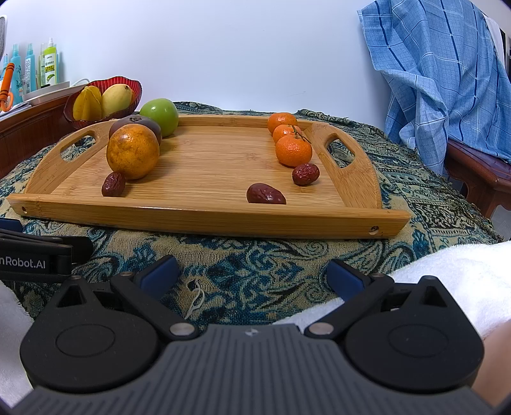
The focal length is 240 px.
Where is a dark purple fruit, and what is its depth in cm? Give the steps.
Position in the image: (259, 192)
Edges: (246, 192), (282, 194)
Span in the image = sqrt((282 - 246)**2 + (194 - 192)**2) = 36 px
Real span ~ 2.8 cm
Distance from the camera = focal length * real span / span in the image = 240 * 2.8 / 36 = 18.7 cm
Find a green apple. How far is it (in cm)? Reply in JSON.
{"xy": [162, 110], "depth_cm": 29.4}
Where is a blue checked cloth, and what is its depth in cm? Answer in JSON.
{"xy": [424, 79], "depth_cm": 43.1}
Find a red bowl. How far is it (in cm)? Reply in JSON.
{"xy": [79, 124], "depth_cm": 43.0}
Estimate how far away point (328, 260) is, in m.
0.16
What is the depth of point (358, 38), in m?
0.57
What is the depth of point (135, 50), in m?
0.59
